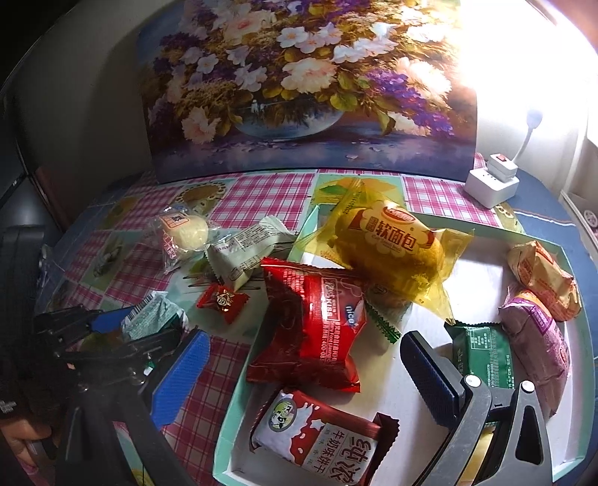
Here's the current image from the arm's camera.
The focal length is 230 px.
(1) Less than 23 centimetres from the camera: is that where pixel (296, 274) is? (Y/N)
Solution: Y.
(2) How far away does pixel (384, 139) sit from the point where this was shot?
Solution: 27 centimetres.
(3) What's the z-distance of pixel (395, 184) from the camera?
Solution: 27 centimetres.
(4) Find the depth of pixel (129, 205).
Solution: 39 centimetres.
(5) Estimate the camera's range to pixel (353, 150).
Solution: 29 centimetres.
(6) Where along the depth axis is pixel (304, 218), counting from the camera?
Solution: 25 centimetres.
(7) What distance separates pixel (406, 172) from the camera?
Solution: 29 centimetres.
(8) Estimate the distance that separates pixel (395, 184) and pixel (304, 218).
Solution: 13 centimetres.
